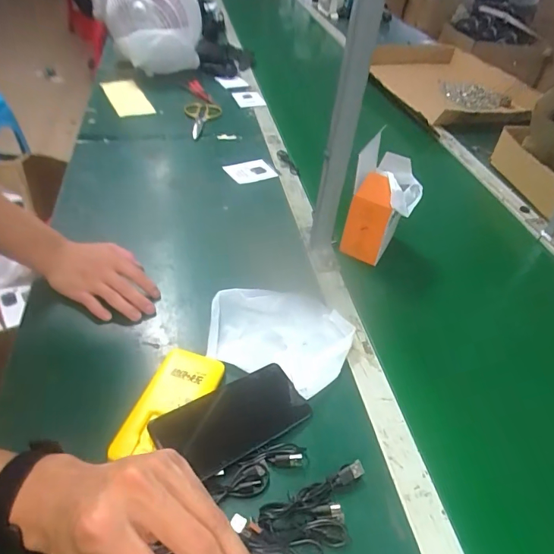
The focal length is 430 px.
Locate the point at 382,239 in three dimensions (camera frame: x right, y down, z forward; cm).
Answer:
(15.4, -5.5, 61.9)

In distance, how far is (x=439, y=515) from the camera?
1.322 ft

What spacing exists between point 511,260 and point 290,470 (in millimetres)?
569

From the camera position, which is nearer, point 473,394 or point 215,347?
point 215,347

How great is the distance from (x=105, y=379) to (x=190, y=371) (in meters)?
0.097

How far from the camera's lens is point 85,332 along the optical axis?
52.3 cm

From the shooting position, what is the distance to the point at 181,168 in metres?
0.802

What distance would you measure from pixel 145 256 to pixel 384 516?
0.440 meters

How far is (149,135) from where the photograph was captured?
87.4cm

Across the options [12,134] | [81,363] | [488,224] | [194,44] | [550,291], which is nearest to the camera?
[81,363]

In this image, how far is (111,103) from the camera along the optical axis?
3.149 ft

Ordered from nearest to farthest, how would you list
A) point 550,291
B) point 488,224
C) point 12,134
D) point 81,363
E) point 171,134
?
point 81,363
point 550,291
point 488,224
point 171,134
point 12,134

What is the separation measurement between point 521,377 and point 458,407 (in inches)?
4.55

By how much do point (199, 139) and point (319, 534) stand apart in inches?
28.78

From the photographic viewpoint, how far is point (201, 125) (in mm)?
898

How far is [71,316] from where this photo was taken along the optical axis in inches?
21.08

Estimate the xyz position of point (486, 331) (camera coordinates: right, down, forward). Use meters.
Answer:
(0.369, 0.096, 0.752)

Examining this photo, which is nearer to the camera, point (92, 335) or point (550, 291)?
point (92, 335)

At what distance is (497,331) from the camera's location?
0.748 m

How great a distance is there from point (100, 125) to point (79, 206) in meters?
0.274

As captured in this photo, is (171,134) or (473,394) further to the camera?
(171,134)

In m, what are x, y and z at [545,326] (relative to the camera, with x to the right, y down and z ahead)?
(0.452, 0.084, 0.716)

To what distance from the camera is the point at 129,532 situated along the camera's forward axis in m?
0.221
